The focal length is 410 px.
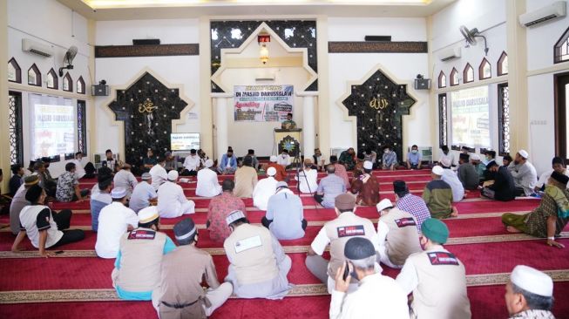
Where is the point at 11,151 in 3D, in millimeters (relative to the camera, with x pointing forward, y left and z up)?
(6754, 4504, 137)

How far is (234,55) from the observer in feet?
38.3

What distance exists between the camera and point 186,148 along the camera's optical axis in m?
9.30

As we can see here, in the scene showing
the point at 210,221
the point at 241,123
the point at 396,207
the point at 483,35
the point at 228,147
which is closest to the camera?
the point at 396,207

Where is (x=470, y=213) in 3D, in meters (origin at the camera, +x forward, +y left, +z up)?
(4.63, -2.11, -0.61)

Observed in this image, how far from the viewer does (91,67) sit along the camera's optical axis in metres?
9.34

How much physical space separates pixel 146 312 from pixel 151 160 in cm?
602

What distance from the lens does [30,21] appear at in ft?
23.4

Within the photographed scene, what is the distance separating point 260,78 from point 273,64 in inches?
21.6

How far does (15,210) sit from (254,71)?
8755 mm

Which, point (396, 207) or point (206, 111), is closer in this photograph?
point (396, 207)

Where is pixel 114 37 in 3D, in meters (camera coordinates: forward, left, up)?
(9.44, 3.92, 2.82)

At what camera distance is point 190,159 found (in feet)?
28.8

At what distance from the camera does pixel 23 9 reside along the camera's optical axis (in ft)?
22.8

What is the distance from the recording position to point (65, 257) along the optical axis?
3.40 m

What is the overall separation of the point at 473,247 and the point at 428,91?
272 inches

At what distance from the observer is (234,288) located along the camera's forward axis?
253 centimetres

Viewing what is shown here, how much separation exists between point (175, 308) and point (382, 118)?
826cm

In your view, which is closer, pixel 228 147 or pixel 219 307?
pixel 219 307

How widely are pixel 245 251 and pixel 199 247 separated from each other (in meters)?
1.34

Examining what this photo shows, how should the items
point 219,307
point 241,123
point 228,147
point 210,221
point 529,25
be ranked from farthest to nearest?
point 241,123
point 228,147
point 529,25
point 210,221
point 219,307

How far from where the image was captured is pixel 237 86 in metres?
10.3

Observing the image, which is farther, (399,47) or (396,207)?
(399,47)
